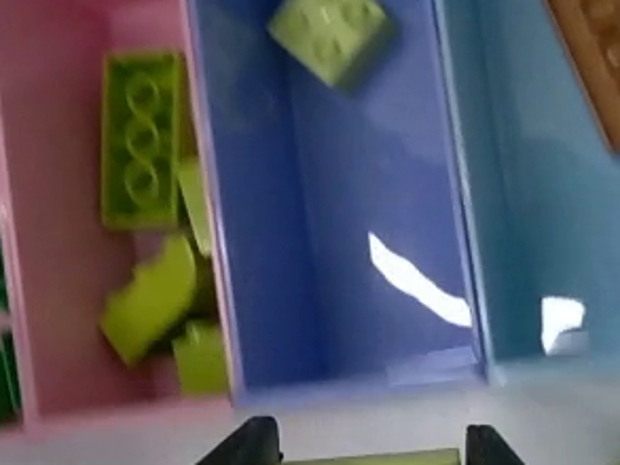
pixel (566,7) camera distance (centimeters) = 28.0
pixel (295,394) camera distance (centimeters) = 23.4
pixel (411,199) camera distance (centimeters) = 30.2
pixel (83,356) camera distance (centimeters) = 29.9
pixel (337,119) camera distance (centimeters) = 31.6
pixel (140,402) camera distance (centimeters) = 32.2
